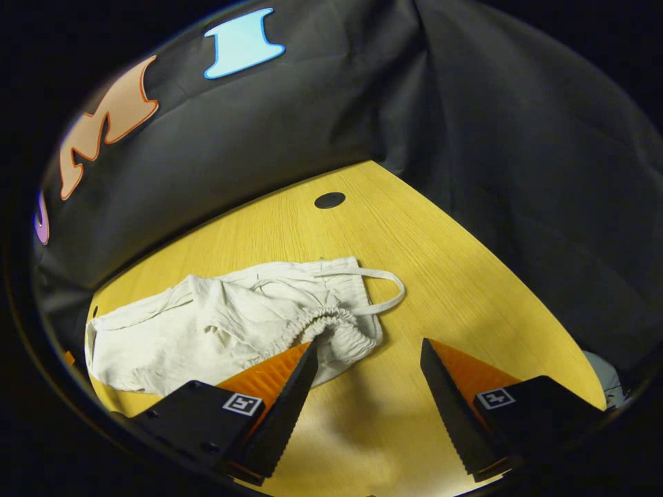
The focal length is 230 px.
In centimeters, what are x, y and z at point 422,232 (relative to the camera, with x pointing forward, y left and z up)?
(24.8, -10.8, 2.3)

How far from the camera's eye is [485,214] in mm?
505

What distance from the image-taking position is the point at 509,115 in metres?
0.267

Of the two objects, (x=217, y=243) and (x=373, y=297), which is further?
(x=217, y=243)

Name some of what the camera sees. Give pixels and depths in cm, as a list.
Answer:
- black cloth wall [510,172]: 36.8 cm
- looped drawstring [385,276]: 21.0 cm
- trousers [219,324]: 19.6 cm

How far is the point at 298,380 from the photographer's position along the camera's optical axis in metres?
0.098

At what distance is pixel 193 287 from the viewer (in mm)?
235

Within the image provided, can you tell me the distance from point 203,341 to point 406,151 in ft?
1.838

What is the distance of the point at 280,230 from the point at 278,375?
251 mm

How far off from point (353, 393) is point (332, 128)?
46.4cm

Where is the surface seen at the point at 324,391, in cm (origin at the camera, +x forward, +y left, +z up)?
(14.3, 1.1, -13.0)

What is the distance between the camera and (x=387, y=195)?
0.327m

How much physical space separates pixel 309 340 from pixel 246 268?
6.51 inches

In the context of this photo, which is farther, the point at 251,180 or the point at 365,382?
the point at 251,180

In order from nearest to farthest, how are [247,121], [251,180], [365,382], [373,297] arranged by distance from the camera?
1. [365,382]
2. [373,297]
3. [247,121]
4. [251,180]

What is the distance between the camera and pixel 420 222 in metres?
0.262

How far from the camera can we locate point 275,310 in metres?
0.202

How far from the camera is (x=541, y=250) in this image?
1.275 feet
